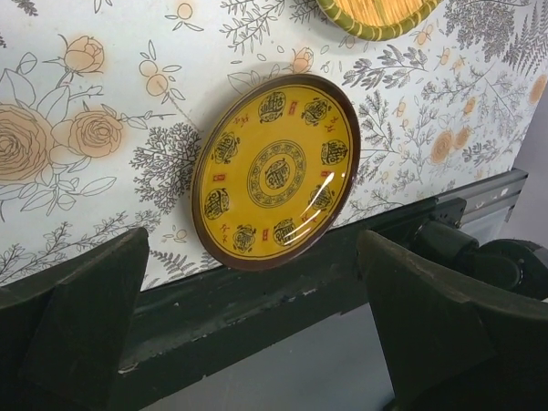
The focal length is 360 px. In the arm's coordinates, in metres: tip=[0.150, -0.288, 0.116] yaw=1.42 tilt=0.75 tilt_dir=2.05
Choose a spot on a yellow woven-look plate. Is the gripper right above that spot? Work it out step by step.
Yellow woven-look plate: at (375, 5)
Going straight down, the gripper lands at: (158, 167)
Offset right in the picture ≈ 0.156 m
Offset up in the picture ≈ 0.090 m
Picture right, in the arm's axes = (cos(yaw), sin(yaw)) = (cos(1.42), sin(1.42)) = (0.150, 0.989)
Picture up, in the arm's axes = (-sin(yaw), cos(yaw)) = (-0.989, 0.150)
Move = offset right × picture right + offset up × picture up = 0.156 × (0.150, 0.989) + 0.090 × (-0.989, 0.150) = (-0.066, 0.168) m
Target = tip + move = (0.150, -0.288) + (-0.066, 0.168) = (0.084, -0.120) m
Distance to move = √((-0.066)² + 0.168²) = 0.180 m
Lined up (within 0.02 m)? 0.180 ≥ 0.02, so no
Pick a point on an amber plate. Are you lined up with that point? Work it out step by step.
Amber plate: at (277, 164)
Going straight down, the gripper lands at: (158, 167)
Offset right in the picture ≈ 0.088 m
Offset up in the picture ≈ -0.016 m
Picture right, in the arm's axes = (cos(yaw), sin(yaw)) = (cos(1.42), sin(1.42)) = (0.150, 0.989)
Picture up, in the arm's axes = (-sin(yaw), cos(yaw)) = (-0.989, 0.150)
Move = offset right × picture right + offset up × picture up = 0.088 × (0.150, 0.989) + (-0.016) × (-0.989, 0.150) = (0.029, 0.085) m
Target = tip + move = (0.150, -0.288) + (0.029, 0.085) = (0.179, -0.203) m
Distance to move = √(0.029² + 0.085²) = 0.090 m
Lined up (within 0.02 m)? 0.090 ≥ 0.02, so no
